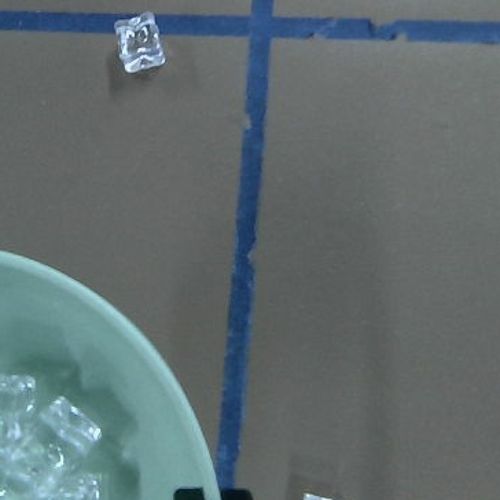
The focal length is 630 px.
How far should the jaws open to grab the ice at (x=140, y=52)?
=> 2.0 cm
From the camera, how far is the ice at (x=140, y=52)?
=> 28.7 cm
